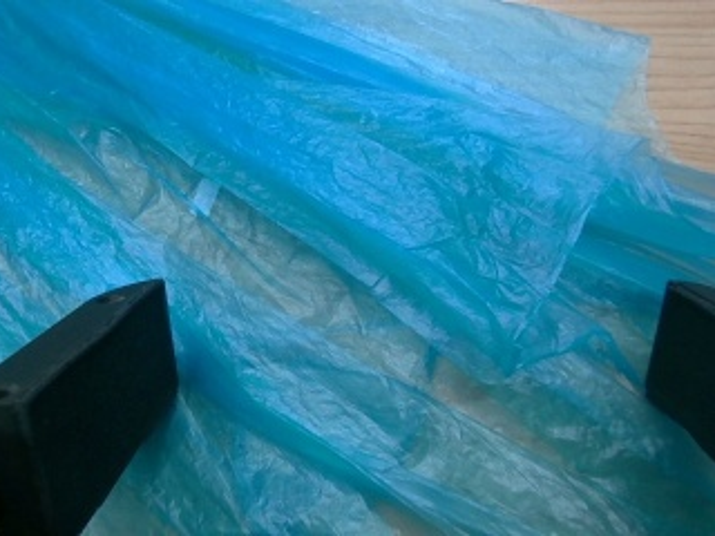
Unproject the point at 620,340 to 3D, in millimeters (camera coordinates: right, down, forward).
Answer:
(59, 16, 106)

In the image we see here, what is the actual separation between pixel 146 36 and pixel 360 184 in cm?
8.3

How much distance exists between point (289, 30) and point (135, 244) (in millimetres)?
80

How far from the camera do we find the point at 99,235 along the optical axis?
0.342ft

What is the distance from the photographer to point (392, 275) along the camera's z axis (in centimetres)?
11.4

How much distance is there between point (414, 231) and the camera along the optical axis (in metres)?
0.115

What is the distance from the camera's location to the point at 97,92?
14.0 cm

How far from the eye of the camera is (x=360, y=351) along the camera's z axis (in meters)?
0.094

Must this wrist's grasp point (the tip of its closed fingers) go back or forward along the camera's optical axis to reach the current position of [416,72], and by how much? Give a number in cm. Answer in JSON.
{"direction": "forward", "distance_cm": 2.4}

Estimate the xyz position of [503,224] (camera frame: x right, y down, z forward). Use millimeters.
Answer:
(35, -10, 115)

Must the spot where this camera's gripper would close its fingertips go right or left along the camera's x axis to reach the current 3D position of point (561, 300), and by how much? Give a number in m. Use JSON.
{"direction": "right", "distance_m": 0.035}

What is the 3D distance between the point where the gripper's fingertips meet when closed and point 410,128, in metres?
0.045

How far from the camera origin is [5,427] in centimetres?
5.6

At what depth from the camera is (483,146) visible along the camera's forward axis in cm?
12.3

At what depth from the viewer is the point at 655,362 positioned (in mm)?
85

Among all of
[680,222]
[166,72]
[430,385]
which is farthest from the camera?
[166,72]

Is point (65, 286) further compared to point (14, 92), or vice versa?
point (14, 92)

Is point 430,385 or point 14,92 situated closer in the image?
point 430,385

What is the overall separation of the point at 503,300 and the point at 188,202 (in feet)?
0.264

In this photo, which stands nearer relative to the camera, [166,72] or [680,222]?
[680,222]

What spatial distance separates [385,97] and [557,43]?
55 millimetres

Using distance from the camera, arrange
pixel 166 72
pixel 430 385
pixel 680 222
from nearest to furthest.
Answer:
pixel 430 385
pixel 680 222
pixel 166 72

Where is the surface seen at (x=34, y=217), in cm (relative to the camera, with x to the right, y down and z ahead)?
(-8.2, -1.3, 12.4)

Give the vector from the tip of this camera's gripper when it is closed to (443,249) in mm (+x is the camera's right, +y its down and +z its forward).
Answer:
(9, -11, 1)

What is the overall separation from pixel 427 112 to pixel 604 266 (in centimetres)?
5.9

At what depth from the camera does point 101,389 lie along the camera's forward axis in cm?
7.0
